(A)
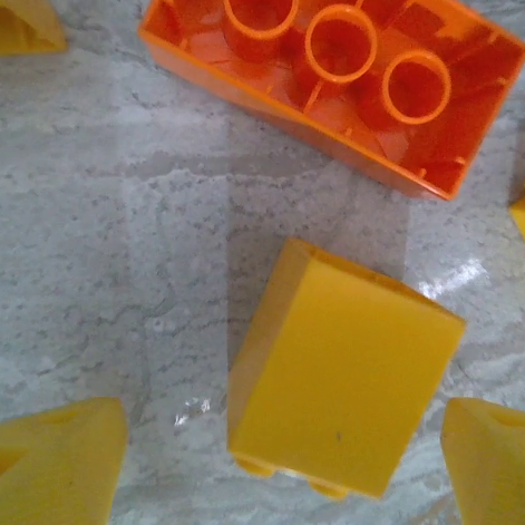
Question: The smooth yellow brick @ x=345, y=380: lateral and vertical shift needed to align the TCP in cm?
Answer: 1.1 right, 1.9 up

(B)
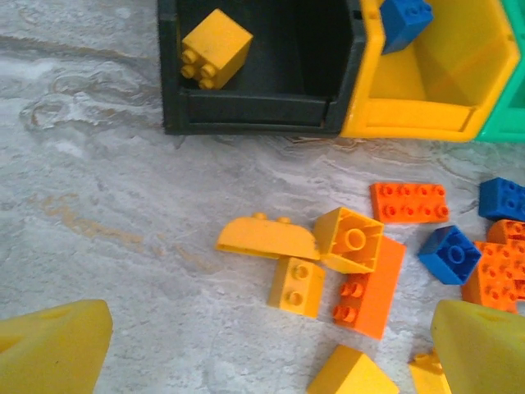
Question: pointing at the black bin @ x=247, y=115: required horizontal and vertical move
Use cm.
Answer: 1.5 left, 3.0 up

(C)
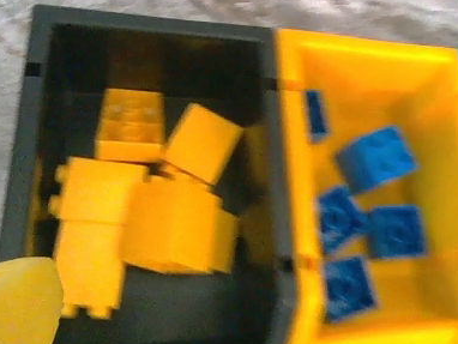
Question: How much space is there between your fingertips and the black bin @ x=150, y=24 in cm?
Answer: 17.5

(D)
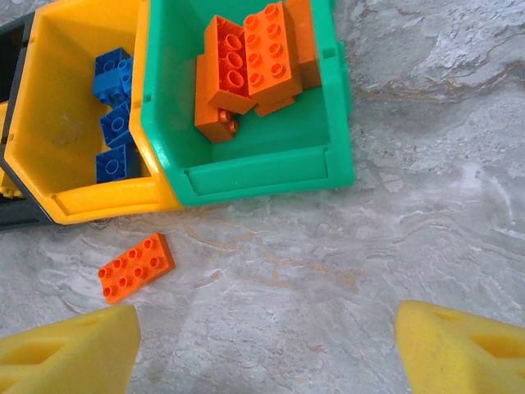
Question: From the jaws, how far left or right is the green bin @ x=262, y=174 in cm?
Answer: 0.1 left

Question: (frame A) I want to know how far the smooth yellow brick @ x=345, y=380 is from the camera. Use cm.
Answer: 7.8

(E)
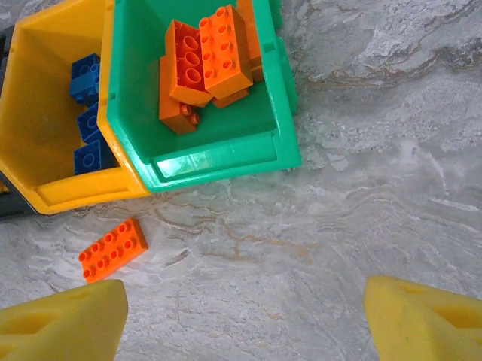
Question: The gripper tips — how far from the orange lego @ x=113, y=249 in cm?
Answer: 19.5

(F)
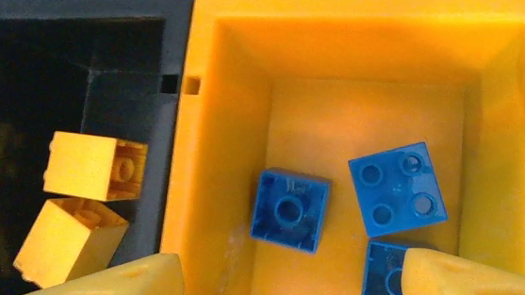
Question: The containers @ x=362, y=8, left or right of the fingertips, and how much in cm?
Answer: 2.3 right

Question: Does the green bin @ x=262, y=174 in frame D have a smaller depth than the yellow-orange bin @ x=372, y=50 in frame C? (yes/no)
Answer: yes

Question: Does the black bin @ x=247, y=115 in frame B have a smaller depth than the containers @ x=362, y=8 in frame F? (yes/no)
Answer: no

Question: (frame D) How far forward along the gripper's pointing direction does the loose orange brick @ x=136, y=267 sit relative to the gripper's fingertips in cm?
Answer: 13.6

